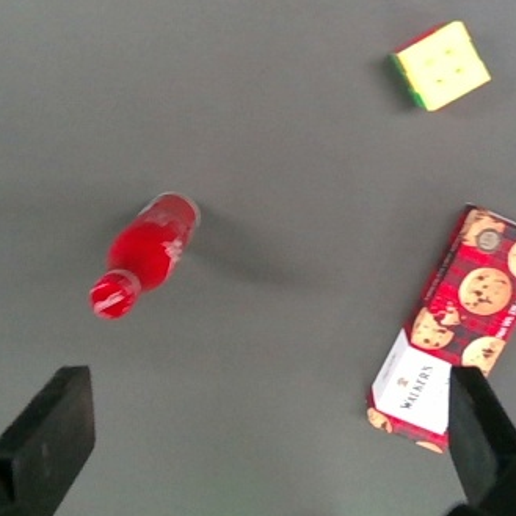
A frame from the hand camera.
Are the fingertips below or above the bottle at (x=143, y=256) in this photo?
below
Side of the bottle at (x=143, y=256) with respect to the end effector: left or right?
left
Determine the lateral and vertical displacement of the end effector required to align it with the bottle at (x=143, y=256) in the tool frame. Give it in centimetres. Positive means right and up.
-11.3, -5.2
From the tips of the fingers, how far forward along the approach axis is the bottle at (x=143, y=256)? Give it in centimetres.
30.1
